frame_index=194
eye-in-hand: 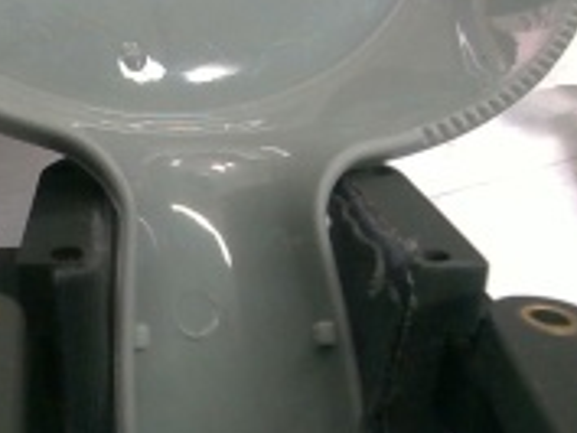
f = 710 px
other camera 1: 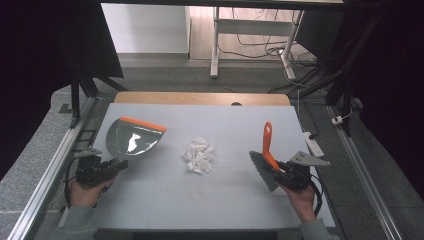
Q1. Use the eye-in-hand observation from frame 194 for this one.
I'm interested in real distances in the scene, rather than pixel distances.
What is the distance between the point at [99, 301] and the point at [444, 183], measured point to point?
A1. Roughly 17.7 cm.

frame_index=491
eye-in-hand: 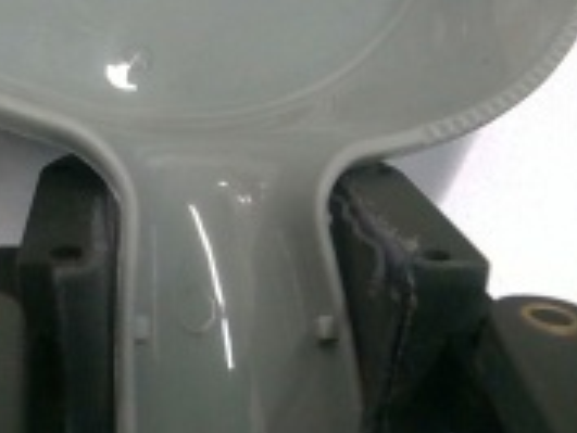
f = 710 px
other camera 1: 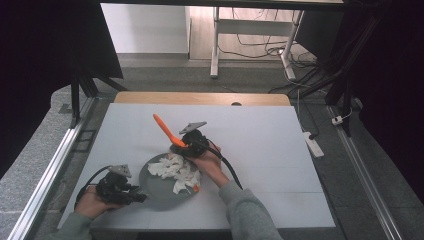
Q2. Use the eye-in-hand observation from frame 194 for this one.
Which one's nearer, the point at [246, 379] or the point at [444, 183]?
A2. The closer one is the point at [246, 379].

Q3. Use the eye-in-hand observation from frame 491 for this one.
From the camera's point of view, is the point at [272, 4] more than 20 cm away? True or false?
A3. False

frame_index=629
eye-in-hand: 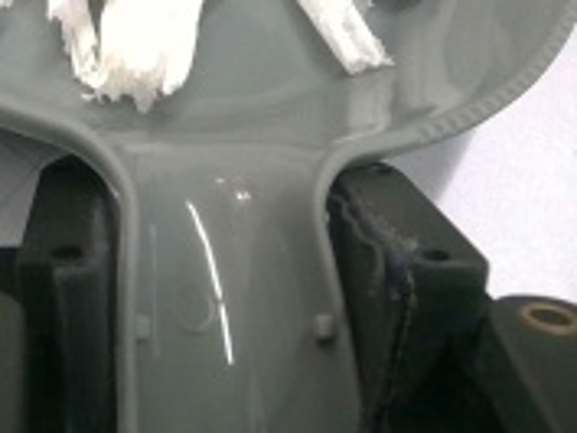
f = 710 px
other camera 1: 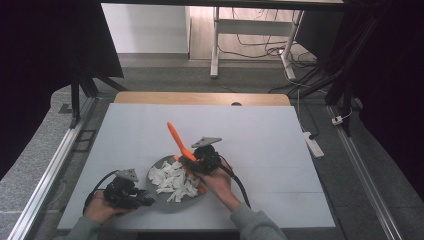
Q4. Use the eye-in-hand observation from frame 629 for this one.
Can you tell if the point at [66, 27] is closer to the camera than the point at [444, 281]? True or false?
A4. False

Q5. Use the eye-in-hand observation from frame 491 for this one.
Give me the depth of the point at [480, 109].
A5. 12.0 cm from the camera.

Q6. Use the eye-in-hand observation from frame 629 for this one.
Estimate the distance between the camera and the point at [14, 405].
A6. It's about 6.1 cm away.

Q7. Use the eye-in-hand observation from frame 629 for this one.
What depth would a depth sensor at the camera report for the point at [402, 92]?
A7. 13.1 cm.

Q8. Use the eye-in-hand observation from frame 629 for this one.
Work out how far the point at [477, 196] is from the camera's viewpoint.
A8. Depth: 15.8 cm.

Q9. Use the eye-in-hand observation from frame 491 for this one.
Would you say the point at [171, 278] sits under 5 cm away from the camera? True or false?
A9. False

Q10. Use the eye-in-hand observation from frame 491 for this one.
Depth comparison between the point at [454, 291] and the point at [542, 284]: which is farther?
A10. The point at [542, 284] is deeper.

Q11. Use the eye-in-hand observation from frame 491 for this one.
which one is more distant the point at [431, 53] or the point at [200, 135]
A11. The more distant is the point at [431, 53].

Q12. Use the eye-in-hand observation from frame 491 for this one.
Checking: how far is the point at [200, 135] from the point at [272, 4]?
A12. ~4.2 cm

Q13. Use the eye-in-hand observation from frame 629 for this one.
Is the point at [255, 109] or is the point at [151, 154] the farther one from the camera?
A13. Looks like the point at [255, 109].

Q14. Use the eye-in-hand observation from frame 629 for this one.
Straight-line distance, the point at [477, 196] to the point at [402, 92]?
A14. Best guess: 3.7 cm.

